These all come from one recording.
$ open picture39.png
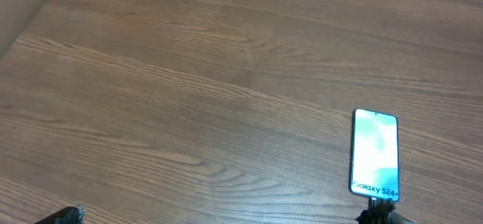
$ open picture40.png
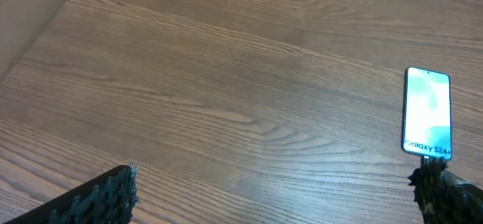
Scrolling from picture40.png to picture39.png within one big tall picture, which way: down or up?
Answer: up
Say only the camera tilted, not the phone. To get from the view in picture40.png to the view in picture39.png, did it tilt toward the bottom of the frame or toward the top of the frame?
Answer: toward the top of the frame
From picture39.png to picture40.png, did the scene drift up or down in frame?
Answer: up
